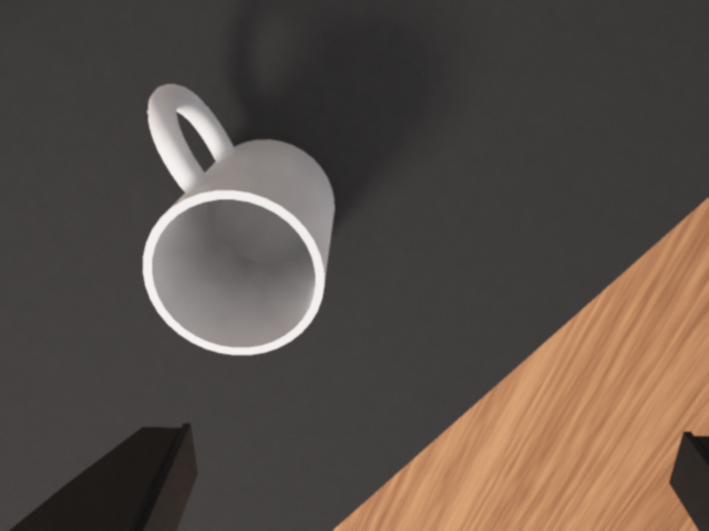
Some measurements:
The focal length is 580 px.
Input: Range to the mug at (233, 246) in inches? Leave out the unit.
Output: 11.6
Input: For this image, is the camera closer to the point at (402, 402) or not, when compared with the point at (417, 93)? Answer yes or no.
Output: No
Input: Next, the distance between the point at (208, 102) and the mug at (233, 246). Measure in inches. Leave out the unit.
Output: 2.8
Input: Please give distance of the point at (36, 450) from the point at (552, 480). Measure in inches. Leave out the unit.
Output: 12.4
Input: How far back from the lens is the point at (36, 450) in inches? Leave out the unit.
Output: 13.9
Input: Give me the depth of the point at (643, 41). Measure in inches. Leave out the unit.
Output: 10.1
Input: Depth to the point at (552, 480), please. Measure in inches. Leave out the unit.
Output: 14.1
Input: I'm trying to figure out if the point at (72, 420) or the point at (208, 102) is closer to the camera. Which?
Output: point at (208, 102)
